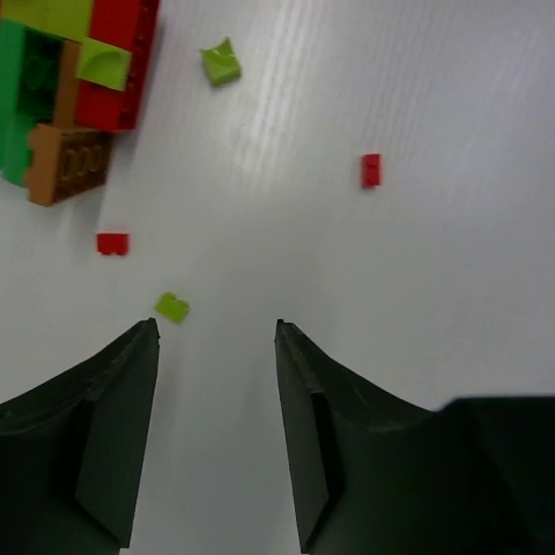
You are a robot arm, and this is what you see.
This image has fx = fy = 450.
A caption banner slides in from one edge of the photo. From which edge, bottom or top, must it come to cover the orange-brown studded brick seen at x=71, y=156 before the small green brick seen at x=170, y=306?
a. bottom b. top
b
Turning the picture a quarter turn clockwise, is the small green brick seen at x=170, y=306 then above or below the orange-brown studded brick seen at x=71, y=156?
a. above b. below
b
A curtain drawn across the picture starting from the right side would cover which first, the small green brick seen at x=170, y=306 or the orange-brown studded brick seen at x=71, y=156?
a. the small green brick b. the orange-brown studded brick
a
